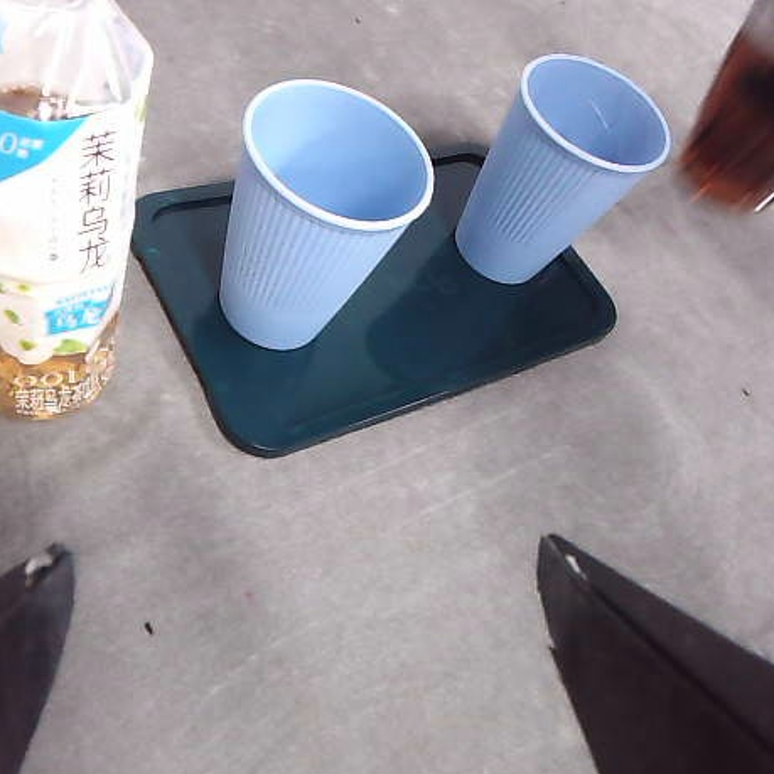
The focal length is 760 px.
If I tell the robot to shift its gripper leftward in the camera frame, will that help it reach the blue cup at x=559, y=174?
no
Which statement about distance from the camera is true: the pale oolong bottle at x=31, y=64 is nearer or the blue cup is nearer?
the pale oolong bottle is nearer
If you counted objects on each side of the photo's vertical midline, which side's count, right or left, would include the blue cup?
right
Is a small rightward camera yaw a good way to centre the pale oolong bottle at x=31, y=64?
no
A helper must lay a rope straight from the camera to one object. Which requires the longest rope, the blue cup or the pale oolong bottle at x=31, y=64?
the blue cup
